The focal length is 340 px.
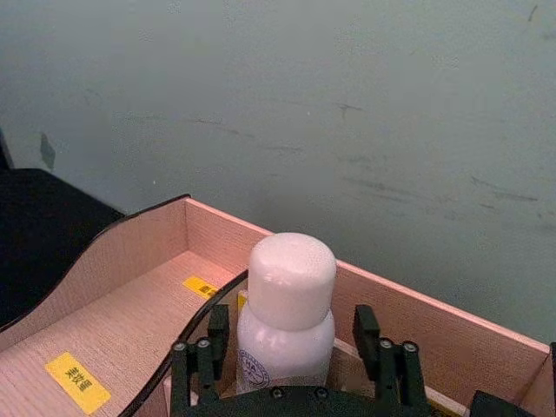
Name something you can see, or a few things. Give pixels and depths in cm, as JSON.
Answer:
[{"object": "bottle", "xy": [288, 300], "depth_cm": 12.8}]

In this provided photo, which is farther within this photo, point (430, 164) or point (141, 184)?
point (141, 184)

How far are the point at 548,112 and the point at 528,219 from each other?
0.070 metres

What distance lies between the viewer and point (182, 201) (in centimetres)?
30.1

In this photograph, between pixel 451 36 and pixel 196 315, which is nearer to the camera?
pixel 196 315

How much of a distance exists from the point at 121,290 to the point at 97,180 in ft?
1.260

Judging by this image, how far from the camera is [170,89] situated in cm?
39.5

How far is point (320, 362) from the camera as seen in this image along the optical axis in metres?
0.145

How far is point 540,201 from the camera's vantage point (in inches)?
8.74

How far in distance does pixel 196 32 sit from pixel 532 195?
12.71 inches

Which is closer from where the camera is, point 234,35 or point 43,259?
point 234,35

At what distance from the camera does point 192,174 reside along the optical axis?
0.427 m

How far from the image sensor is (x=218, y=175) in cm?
39.8

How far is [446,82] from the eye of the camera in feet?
0.752

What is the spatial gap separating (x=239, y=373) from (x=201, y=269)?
149 mm

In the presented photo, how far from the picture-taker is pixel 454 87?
0.227 metres

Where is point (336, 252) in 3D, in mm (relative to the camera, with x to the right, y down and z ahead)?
(59, 43, 336)

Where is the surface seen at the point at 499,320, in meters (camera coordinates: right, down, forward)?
(0.175, 0.088, 0.266)
